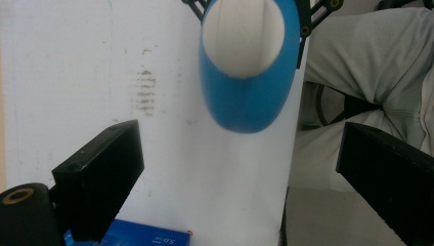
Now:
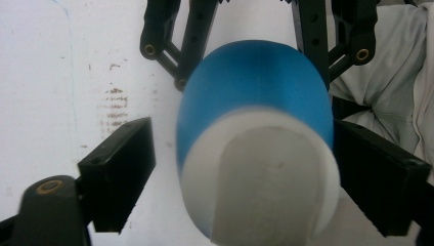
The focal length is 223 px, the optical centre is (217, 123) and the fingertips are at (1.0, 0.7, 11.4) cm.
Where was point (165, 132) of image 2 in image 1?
[185, 110]
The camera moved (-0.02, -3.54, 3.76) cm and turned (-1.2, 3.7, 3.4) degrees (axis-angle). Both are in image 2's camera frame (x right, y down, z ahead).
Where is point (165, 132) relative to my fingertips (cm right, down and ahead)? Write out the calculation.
In image 1: (185, 110)
Lens distortion: small
Corrected for the turn = (185, 110) rotated by (1.2, -3.7, -3.4) degrees = (169, 108)
Parallax in y = 108 - 132 = -24 px
Pixels from centre = 108 - 123 = -15 px
Depth = (focal length * move down - pixels from centre * move ahead) / parallax = (223 * (-3.54) - (-15) * 3.76) / (-24) = (-789.42 - (-56.4)) / (-24) = -733.02 / (-24) = 30.5 cm
Right of the camera = (x - centre x) * depth / focal length = (165 - 217) * 30.5 / 223 = -7.1 cm
Down from the camera = (y - centre y) * depth / focal length = (132 - 123) * 30.5 / 223 = 1.2 cm
Offset = (right, down, depth) - fingertips = (-7.1, 1.2, 30.5) - (1.0, 0.7, 11.4) = (-8.1, 0.5, 19.1) cm
Would closing now pinch that exact spot? no
